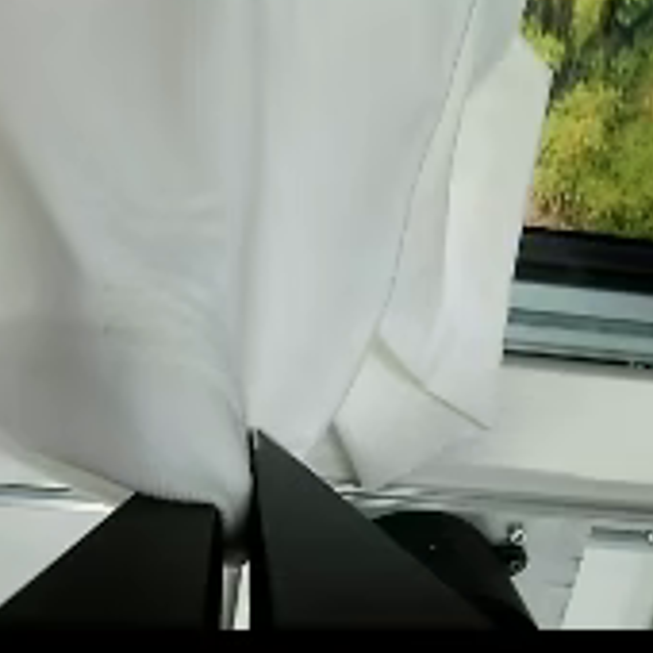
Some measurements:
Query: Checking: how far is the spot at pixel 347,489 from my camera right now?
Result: 47.7 cm
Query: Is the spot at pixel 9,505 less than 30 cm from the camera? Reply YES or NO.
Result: NO
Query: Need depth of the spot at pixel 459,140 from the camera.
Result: 42.6 cm
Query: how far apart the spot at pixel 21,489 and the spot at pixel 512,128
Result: 31.0 cm
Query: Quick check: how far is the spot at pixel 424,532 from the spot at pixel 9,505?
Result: 22.2 cm
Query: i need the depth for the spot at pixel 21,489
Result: 45.7 cm
